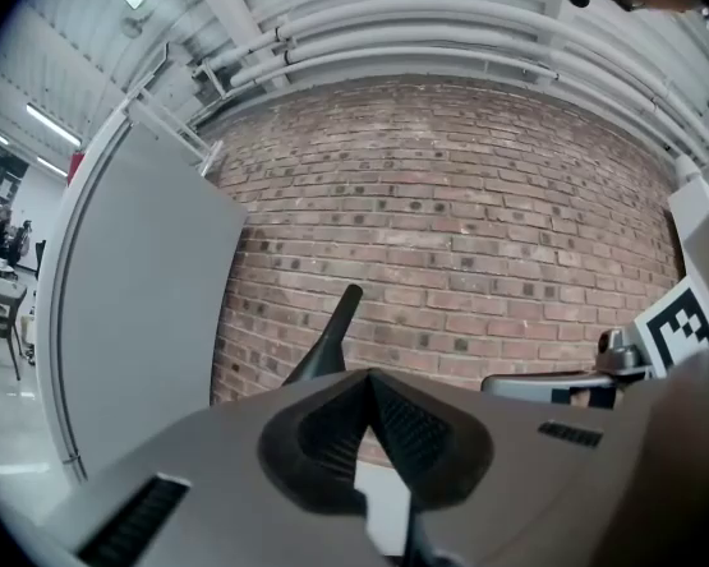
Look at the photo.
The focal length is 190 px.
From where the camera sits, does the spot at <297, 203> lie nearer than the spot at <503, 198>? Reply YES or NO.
NO

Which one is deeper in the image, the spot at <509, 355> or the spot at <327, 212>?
spot at <327, 212>

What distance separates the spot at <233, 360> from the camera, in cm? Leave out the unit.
62.4

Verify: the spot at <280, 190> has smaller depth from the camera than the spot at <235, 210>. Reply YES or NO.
NO

